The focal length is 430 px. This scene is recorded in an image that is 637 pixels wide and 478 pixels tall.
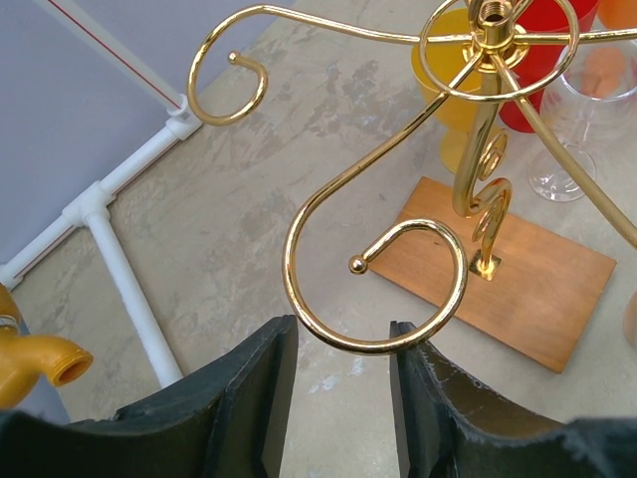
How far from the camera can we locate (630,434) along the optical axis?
2.9cm

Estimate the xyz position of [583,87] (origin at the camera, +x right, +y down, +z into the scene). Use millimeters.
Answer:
(201, -116, 304)

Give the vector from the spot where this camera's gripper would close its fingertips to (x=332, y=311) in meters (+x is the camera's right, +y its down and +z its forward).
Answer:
(0.009, 0.056, 0.334)

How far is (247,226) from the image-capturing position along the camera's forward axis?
0.555 meters

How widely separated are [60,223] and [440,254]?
0.529m

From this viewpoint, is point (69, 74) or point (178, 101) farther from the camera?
point (178, 101)

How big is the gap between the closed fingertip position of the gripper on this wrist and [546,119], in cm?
27.5

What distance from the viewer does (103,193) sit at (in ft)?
2.061

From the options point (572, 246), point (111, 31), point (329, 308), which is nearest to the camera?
point (572, 246)

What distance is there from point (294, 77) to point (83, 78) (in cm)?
25.7

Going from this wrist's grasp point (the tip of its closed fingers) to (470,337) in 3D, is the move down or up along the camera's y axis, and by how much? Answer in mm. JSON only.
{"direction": "down", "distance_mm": 74}

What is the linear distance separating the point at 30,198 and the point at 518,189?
0.623 meters

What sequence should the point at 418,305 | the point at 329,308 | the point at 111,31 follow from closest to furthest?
the point at 418,305, the point at 329,308, the point at 111,31

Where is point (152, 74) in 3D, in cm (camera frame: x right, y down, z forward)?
(-20.0, -20.1, 54.5)

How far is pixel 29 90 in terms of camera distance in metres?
0.521

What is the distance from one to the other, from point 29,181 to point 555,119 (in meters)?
0.625

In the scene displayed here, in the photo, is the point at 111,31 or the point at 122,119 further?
the point at 122,119

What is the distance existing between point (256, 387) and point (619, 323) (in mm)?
414

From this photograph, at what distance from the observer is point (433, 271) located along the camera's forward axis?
434 millimetres

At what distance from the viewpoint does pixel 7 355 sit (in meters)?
0.224

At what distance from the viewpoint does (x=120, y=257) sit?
58.7 centimetres

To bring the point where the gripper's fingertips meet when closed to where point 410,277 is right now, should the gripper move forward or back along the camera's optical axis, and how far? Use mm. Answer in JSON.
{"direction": "forward", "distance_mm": 293}

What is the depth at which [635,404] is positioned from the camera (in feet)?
1.155

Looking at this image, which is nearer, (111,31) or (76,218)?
(111,31)

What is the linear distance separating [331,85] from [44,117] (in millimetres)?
353

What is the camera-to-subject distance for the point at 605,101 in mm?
267

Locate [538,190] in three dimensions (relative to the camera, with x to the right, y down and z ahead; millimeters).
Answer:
(236, -52, 434)
